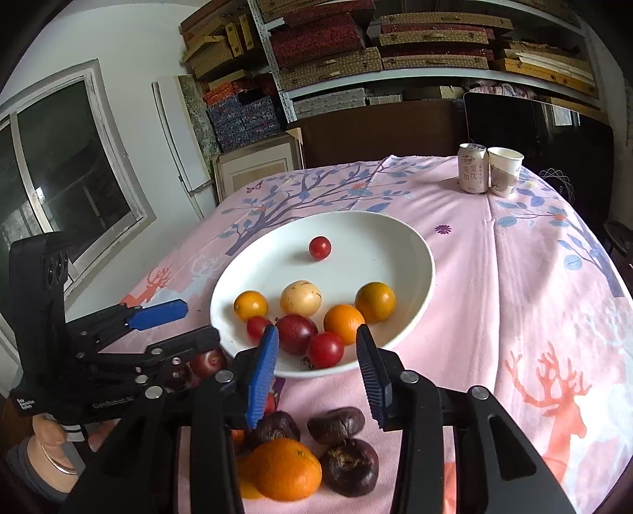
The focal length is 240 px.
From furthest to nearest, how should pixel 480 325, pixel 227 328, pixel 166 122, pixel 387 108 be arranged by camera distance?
1. pixel 166 122
2. pixel 387 108
3. pixel 227 328
4. pixel 480 325

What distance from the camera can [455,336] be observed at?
0.195 m

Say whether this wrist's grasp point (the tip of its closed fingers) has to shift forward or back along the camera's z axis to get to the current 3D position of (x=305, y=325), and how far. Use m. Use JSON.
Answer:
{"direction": "forward", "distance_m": 0.078}

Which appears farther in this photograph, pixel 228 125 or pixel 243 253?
pixel 228 125

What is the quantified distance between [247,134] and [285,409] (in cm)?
162.2

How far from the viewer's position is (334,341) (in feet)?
0.623

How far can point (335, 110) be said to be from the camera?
43.29 inches

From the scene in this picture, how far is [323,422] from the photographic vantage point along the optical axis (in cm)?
14.0

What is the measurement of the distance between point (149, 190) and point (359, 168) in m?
1.226

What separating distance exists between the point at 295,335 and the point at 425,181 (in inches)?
17.21

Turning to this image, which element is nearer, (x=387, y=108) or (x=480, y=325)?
(x=480, y=325)

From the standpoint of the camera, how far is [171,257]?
1.560ft

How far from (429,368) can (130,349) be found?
0.398 meters

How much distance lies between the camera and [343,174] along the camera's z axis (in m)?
0.588

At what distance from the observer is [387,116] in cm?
98.5

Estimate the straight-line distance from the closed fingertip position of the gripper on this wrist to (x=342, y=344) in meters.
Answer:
0.072

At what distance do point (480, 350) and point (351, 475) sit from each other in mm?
149

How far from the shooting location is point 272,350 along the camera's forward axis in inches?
4.22

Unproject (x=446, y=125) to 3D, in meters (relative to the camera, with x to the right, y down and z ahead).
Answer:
(0.608, -0.681, 0.891)

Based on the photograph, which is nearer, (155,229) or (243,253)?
(243,253)

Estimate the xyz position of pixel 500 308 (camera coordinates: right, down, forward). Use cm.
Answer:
(18.5, 4.0, 19.6)

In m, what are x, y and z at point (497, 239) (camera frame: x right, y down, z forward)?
(0.250, -0.042, 0.273)

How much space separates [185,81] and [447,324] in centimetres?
187.4

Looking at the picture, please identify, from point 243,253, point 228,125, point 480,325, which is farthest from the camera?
point 228,125

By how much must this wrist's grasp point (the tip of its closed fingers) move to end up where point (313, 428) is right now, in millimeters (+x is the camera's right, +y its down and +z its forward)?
(-5, 72, 13)

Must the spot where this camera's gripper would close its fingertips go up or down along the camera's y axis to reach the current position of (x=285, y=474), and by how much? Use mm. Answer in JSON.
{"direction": "down", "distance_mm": 77}

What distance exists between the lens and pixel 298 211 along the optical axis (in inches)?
18.89
